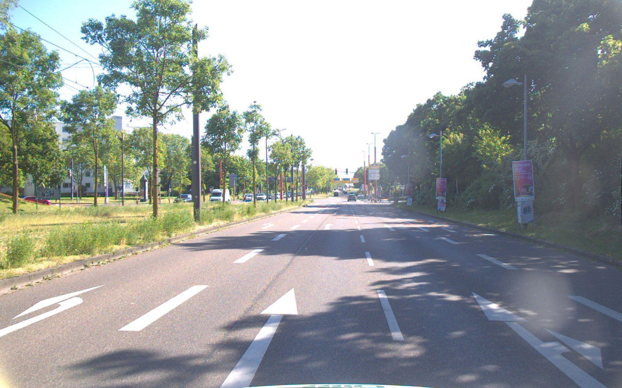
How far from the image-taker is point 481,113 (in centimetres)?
2764

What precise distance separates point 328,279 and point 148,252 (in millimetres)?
5944

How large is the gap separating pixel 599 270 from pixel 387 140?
6937 centimetres

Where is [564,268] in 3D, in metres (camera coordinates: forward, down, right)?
(11.13, 1.57, 5.28)

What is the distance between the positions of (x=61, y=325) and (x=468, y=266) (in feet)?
26.7

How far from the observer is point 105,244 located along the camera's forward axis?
1205 centimetres

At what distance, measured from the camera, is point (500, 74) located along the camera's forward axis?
23281 mm

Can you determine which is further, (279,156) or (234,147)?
(279,156)

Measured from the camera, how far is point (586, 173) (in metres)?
25.8

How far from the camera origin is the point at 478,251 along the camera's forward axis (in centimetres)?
1443

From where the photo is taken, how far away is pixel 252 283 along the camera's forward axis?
9066 millimetres

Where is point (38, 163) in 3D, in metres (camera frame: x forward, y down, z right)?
(50.89, -2.56, -26.98)

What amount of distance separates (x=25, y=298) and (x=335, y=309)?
4479 millimetres

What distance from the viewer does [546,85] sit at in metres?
23.1

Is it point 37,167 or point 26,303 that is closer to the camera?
point 26,303

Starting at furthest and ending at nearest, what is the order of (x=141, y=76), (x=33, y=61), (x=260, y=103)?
(x=260, y=103), (x=33, y=61), (x=141, y=76)

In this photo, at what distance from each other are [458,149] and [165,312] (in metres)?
41.5

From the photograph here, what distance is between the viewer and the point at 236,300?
24.9 feet

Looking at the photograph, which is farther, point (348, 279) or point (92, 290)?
point (348, 279)

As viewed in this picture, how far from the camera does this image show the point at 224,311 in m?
6.80

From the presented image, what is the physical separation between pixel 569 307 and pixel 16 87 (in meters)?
27.6

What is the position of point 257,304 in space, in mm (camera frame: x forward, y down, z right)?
(7137, 1485, -801)

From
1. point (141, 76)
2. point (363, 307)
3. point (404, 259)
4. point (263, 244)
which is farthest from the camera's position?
point (141, 76)
